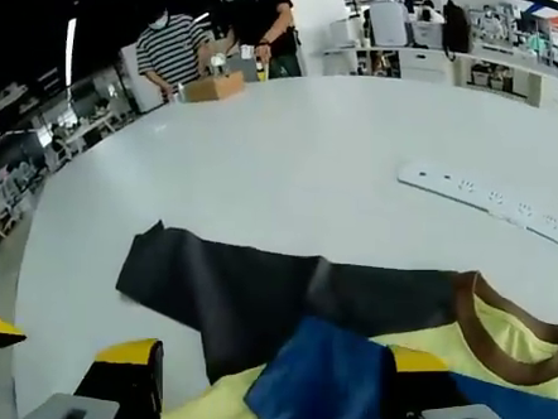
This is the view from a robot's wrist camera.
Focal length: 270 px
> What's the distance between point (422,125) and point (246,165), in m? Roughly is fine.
0.34 m.
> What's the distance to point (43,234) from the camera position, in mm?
475 mm.
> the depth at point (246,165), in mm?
448 mm.
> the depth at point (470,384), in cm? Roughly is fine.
11 cm.
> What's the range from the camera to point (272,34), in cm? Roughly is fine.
108 cm.
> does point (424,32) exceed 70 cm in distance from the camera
Yes.
